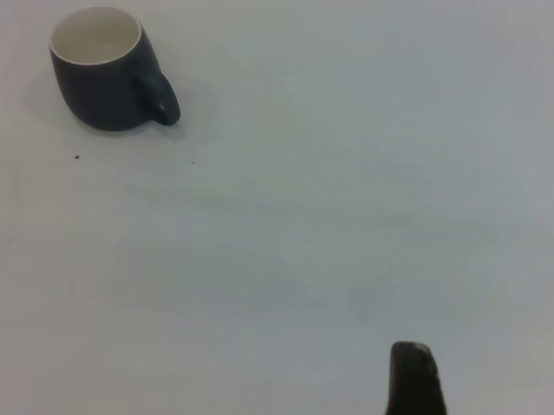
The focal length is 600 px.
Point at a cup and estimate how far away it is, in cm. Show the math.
Location: (113, 84)
Opposite edges: (63, 97), (154, 53)
Span in the image = √((154 - 63)² + (97 - 53)²) = 101 px
True span ≈ 9.3 cm
Distance = focal length × true span / span in the image = 600 × 9.3 / 101 = 55.2 cm
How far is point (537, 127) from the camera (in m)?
0.62
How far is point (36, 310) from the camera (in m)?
0.50
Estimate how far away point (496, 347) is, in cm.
49.4
